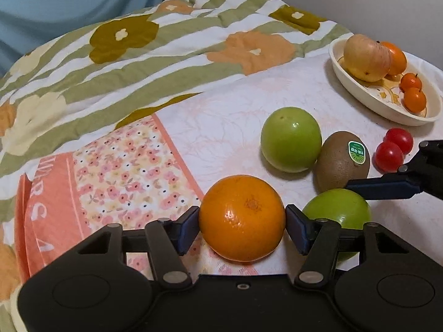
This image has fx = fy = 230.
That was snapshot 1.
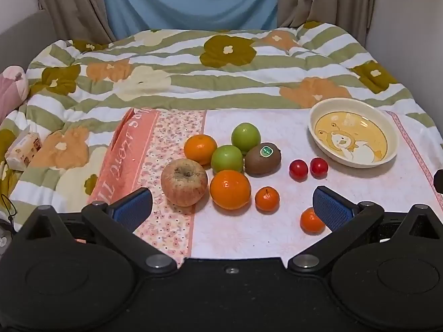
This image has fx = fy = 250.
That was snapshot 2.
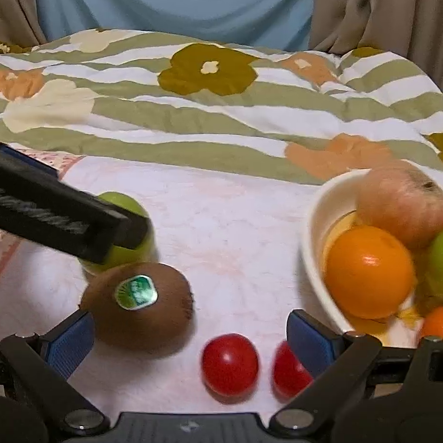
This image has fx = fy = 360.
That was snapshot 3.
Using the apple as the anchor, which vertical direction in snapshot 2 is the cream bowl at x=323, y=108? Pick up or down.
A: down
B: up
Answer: B
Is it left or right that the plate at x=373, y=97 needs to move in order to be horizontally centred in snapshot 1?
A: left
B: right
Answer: A
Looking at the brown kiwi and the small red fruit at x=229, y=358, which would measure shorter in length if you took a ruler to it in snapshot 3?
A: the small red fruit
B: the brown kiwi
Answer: A
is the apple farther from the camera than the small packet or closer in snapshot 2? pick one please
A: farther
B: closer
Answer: B
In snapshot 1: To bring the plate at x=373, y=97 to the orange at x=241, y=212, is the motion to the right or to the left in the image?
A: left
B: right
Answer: A
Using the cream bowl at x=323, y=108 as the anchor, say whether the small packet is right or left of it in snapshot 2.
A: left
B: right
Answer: A
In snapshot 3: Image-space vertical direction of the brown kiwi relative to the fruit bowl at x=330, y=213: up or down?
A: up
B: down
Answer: B
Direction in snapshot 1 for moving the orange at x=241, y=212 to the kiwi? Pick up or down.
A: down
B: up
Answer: B
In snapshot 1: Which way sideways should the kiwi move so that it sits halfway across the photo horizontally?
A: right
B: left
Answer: B
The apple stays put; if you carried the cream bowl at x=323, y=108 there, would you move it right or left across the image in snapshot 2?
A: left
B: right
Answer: A
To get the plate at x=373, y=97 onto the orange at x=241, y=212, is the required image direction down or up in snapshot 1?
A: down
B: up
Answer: A
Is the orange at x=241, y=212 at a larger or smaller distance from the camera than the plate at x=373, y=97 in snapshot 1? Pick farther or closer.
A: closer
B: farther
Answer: A
